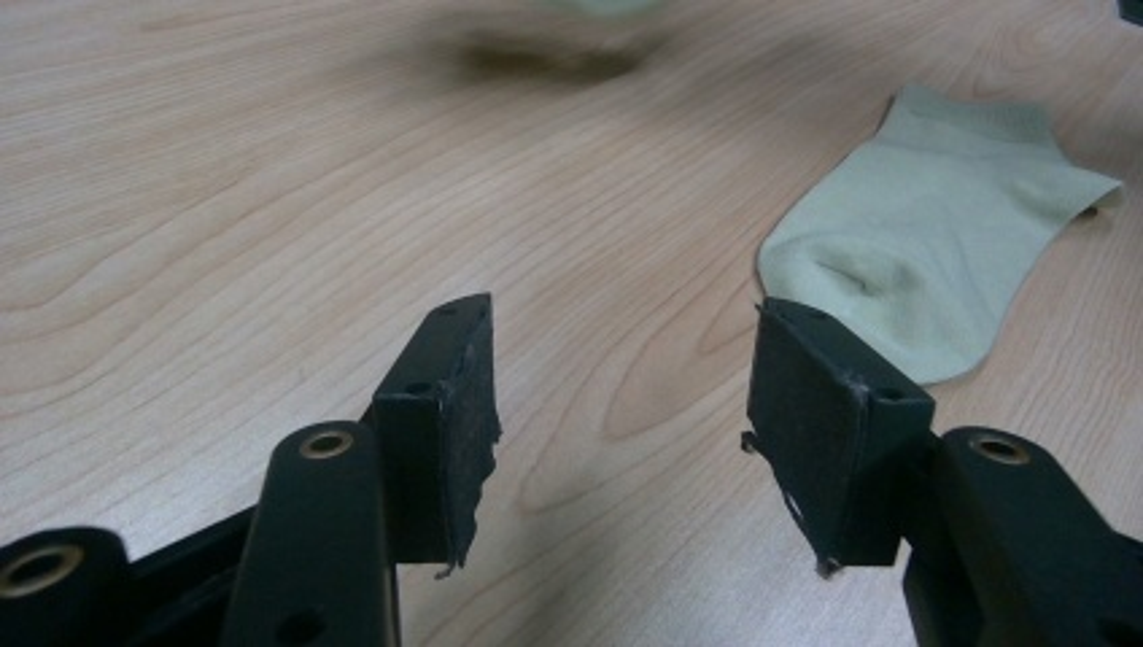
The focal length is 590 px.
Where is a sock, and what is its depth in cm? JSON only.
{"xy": [907, 246], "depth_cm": 19.1}
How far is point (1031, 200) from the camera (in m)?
0.227
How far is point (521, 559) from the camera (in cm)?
12.5
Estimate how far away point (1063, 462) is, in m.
0.163
